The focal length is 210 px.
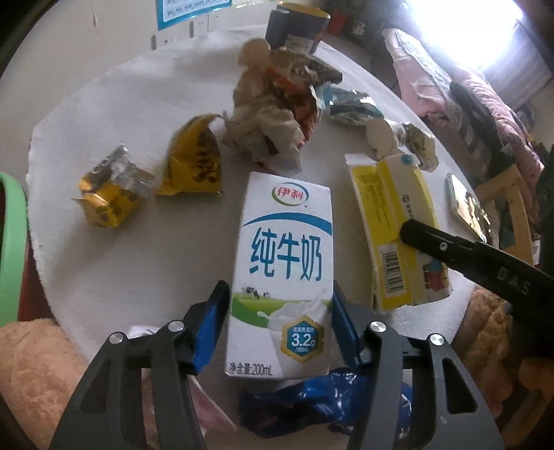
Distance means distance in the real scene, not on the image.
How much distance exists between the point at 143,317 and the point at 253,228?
3.74 inches

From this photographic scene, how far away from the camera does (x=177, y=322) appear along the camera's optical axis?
0.244 feet

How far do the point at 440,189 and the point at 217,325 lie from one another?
0.300m

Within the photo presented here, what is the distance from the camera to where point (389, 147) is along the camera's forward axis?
0.177m

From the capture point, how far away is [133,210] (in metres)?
0.130

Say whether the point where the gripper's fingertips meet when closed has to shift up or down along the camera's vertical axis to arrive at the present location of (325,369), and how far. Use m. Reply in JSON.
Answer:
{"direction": "down", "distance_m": 0.032}

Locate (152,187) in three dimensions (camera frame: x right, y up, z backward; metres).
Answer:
(-0.089, 0.033, -0.130)

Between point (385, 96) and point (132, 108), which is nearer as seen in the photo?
point (132, 108)

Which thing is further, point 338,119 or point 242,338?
point 338,119

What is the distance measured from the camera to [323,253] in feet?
0.357

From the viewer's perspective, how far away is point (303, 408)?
86 mm

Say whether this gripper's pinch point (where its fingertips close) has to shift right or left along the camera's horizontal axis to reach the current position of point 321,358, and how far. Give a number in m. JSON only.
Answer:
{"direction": "right", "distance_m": 0.022}

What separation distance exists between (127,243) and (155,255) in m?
0.025

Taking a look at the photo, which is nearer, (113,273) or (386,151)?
(113,273)

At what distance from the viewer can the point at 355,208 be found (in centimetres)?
17.4

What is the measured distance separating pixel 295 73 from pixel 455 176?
313 millimetres

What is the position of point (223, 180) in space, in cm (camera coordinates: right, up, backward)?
(-4.1, 4.0, -15.3)

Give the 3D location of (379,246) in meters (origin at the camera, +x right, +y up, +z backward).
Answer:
(0.071, -0.010, -0.137)

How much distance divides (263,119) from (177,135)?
60 millimetres

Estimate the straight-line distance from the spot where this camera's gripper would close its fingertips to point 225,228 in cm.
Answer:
5.4

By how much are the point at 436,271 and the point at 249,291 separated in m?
0.122

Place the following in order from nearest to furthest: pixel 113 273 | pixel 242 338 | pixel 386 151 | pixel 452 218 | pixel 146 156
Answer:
pixel 242 338, pixel 113 273, pixel 146 156, pixel 386 151, pixel 452 218

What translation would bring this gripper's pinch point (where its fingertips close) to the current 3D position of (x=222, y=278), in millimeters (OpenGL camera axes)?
(-35, 6, -2)

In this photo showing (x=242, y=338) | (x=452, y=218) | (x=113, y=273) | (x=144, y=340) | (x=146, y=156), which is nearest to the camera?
(x=144, y=340)

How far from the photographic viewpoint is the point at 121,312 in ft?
0.352

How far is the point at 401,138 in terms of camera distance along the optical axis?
17.3cm

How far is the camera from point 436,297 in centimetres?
11.2
